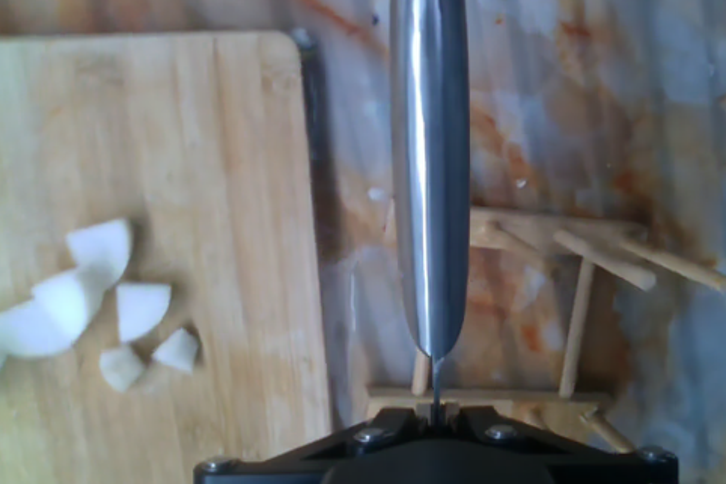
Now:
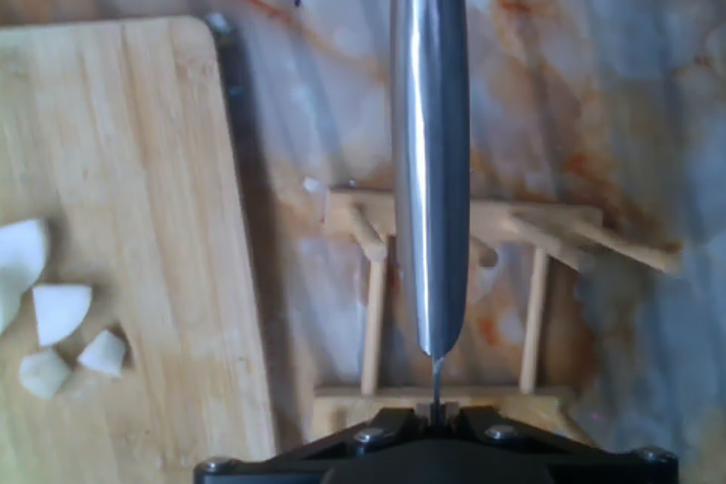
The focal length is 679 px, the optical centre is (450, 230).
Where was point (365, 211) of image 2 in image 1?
hidden
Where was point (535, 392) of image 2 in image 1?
[574, 397]
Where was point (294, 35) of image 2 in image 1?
[370, 52]
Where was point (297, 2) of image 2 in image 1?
[375, 20]
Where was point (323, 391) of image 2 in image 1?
[376, 391]
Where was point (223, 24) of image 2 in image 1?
[306, 39]
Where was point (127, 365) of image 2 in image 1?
[198, 362]
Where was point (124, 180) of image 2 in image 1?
[206, 185]
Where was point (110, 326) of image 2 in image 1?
[185, 324]
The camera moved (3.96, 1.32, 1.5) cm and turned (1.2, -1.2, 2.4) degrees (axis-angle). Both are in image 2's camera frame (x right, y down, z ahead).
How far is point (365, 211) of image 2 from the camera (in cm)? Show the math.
Same point in image 1: hidden, so can't triangulate
Depth ≈ 35.3 cm
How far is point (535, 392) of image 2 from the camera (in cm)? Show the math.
Same point in image 1: (574, 397)
Lens distortion: small
With the camera's turn undone = (574, 397) rotated by (-1.2, 1.2, -2.4) degrees = (597, 407)
Disparity in x = 597 - 535 = 62 px
Pixels from centre = 597 - 450 = 147 px
Depth = (focal length · move right - pixels from centre · move ahead) / disparity = (679 · 3.96 - 147 · 1.5) / 62 = (2688.84 - 220.5) / 62 = 2468.34 / 62 = 39.8 cm
